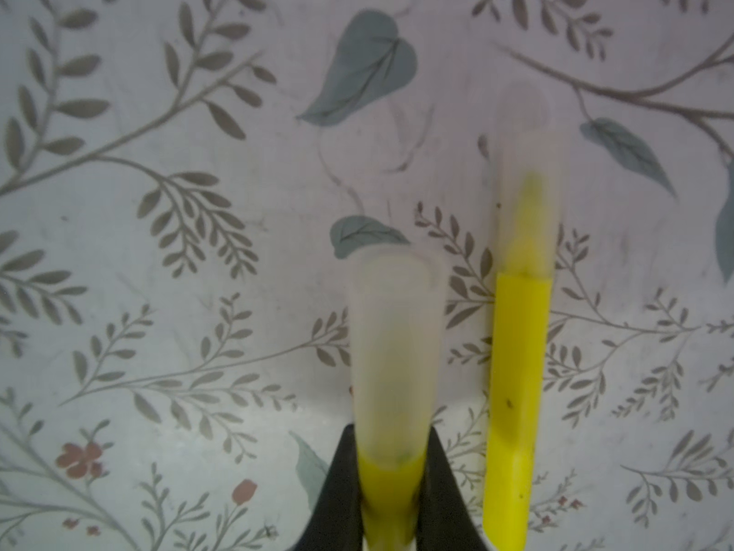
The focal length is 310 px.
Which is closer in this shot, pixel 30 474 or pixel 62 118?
pixel 62 118

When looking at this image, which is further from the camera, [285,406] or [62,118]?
[285,406]

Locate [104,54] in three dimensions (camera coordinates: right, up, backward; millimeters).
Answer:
(-59, 47, -73)

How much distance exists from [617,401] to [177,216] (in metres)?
0.16

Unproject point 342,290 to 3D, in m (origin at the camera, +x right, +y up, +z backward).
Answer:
(-0.007, -0.004, -0.091)

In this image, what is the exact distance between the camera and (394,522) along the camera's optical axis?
73mm

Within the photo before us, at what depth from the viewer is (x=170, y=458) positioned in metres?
0.10

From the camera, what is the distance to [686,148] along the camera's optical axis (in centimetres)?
8.5

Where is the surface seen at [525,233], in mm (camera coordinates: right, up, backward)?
(46, 11, -86)

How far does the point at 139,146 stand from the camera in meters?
0.08

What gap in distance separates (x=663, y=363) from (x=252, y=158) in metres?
0.15

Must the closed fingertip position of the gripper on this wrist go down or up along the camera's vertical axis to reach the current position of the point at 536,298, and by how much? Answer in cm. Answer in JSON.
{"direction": "up", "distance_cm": 4.2}

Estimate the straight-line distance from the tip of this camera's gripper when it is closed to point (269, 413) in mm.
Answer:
38

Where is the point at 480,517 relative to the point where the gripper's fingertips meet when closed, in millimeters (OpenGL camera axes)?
(38, -40, -24)

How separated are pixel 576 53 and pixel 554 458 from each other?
0.419 feet

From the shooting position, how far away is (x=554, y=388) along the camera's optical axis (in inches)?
4.14

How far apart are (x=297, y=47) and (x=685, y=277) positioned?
5.43 inches

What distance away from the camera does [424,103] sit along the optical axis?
0.08 m

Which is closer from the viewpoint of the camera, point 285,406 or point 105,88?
point 105,88

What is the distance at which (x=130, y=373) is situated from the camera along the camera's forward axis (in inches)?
3.70

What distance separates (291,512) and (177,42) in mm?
134

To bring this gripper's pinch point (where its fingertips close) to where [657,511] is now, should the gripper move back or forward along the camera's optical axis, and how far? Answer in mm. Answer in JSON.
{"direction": "forward", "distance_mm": 30}

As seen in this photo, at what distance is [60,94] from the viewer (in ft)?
0.25

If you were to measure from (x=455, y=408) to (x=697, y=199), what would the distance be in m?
0.10

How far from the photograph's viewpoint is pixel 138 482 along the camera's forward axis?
0.10 meters
